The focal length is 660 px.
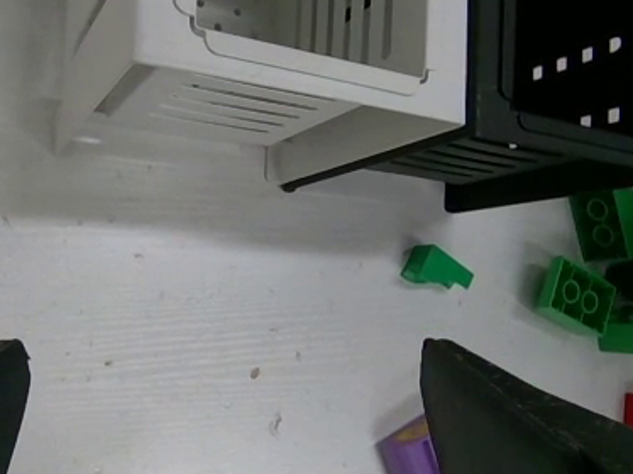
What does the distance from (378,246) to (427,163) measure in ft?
0.213

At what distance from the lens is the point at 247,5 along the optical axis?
0.981 feet

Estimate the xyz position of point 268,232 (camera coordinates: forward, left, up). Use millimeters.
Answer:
(321, 24, 2)

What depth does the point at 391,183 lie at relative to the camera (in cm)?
36.0

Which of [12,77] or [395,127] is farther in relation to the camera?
[12,77]

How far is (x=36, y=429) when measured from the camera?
26.1 centimetres

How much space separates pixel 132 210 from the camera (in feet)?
0.949

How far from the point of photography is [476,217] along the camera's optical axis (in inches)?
15.24

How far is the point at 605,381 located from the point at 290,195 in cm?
24.6

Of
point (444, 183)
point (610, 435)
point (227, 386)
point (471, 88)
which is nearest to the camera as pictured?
point (610, 435)

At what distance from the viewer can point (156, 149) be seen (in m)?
0.297

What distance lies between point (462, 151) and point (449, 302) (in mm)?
122

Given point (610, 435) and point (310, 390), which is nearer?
point (610, 435)

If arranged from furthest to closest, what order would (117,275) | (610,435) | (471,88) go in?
(117,275), (471,88), (610,435)

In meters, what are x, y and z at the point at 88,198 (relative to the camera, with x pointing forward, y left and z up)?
(0.280, 0.098, 0.017)

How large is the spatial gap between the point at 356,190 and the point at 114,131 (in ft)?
0.416

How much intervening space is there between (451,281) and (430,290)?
15mm

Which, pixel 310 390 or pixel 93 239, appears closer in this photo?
pixel 93 239

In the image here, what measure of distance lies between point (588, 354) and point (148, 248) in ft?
0.937

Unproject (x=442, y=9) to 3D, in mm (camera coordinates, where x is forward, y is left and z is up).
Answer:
(214, -38, 70)

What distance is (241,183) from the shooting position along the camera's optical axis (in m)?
0.316

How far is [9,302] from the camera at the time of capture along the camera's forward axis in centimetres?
26.0

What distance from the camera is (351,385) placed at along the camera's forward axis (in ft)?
1.109
